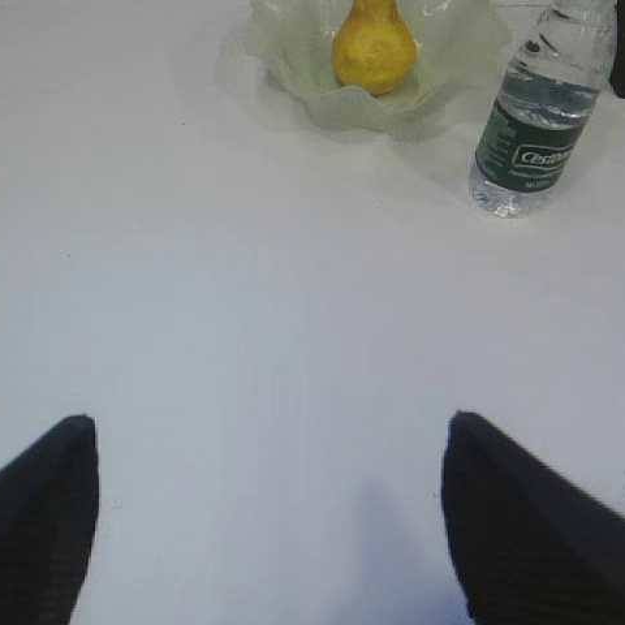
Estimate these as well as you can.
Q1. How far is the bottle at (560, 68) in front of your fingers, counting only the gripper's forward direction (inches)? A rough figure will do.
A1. The bottle at (560, 68): 11 in.

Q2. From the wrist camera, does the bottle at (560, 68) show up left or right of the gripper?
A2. Right, as far as I can tell.

